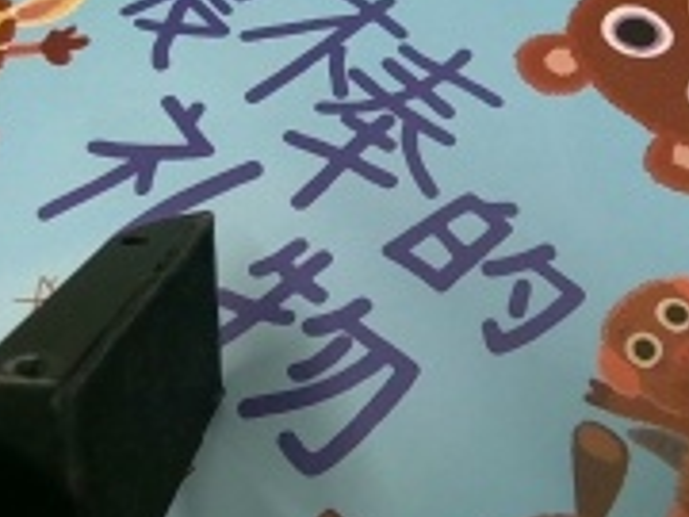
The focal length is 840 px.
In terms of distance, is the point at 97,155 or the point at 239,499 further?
the point at 97,155

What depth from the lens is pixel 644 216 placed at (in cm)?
11.3

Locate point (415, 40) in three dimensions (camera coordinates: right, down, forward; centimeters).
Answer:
(1.2, -3.5, 13.3)

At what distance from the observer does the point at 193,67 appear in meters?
0.133

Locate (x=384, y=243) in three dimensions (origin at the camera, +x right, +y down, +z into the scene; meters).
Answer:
(0.006, -0.002, 0.115)

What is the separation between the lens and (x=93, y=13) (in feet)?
0.463

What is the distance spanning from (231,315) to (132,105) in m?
0.041

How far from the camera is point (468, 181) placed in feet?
0.389

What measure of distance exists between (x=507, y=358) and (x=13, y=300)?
0.065 meters

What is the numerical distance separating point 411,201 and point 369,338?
22 mm

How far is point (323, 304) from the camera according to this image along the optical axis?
4.37 inches

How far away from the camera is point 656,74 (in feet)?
0.411

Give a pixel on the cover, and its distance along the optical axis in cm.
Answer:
[384, 162], 12.1 cm

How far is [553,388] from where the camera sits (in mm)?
102

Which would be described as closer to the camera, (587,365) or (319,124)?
(587,365)

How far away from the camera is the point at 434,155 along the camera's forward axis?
4.77 inches
